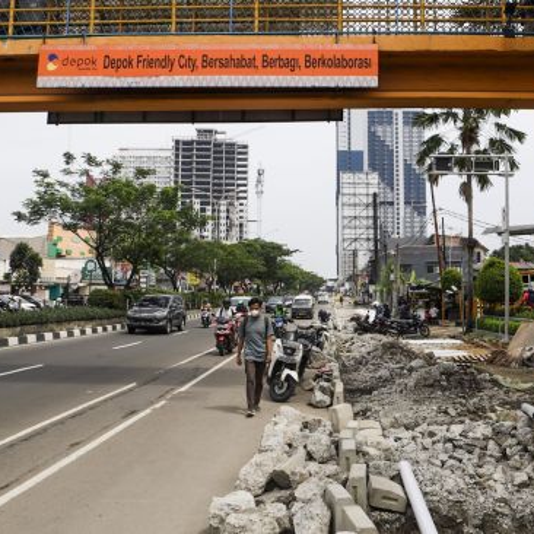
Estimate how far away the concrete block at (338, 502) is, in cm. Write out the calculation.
Endpoints: (331, 482), (342, 529)
True size ~ 33.2 cm
Size in pixels = sqrt((342 - 331)**2 + (529 - 482)**2) = 48 px
Focal length ~ 590 px
Distance from the camera = focal length * true size / size in pixels = 590 * 33.2 / 48 = 408.1 cm
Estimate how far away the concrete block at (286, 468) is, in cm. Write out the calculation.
Endpoints: (272, 481), (306, 453)
True size ~ 35.8 cm
Size in pixels = sqrt((306 - 272)**2 + (481 - 453)**2) = 44 px
Distance from the camera = focal length * true size / size in pixels = 590 * 35.8 / 44 = 480.0 cm
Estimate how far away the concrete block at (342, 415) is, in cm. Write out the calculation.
Endpoints: (339, 403), (339, 431)
True size ~ 32.6 cm
Size in pixels = 431 - 403 = 28 px
Distance from the camera = focal length * true size / size in pixels = 590 * 32.6 / 28 = 686.9 cm
